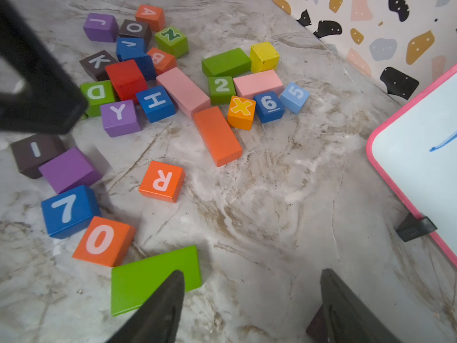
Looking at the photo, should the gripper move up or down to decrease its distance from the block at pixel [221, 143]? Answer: Up.
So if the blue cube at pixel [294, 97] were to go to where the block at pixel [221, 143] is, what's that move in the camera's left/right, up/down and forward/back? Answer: Left by 8.4 cm, down by 6.1 cm, back by 4.5 cm.
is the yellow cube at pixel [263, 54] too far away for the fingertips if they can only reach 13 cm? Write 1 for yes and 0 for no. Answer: 1
